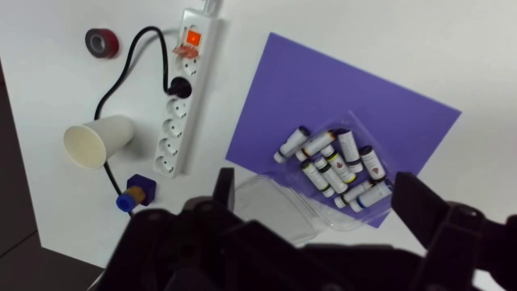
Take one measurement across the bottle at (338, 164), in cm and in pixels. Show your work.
Real size ~ 7.8 cm
Edge pixels: (325, 147), (352, 181)
Size in the image = sqrt((352 - 325)**2 + (181 - 147)**2) = 43 px
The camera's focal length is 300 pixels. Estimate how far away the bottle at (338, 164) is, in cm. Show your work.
Distance = focal length * real size / size in the image = 300 * 7.8 / 43 = 54.4 cm
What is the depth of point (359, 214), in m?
0.572
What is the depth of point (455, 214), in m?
0.114
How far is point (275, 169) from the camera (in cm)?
57.5
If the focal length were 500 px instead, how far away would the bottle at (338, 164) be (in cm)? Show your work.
Distance = focal length * real size / size in the image = 500 * 7.8 / 43 = 90.7 cm
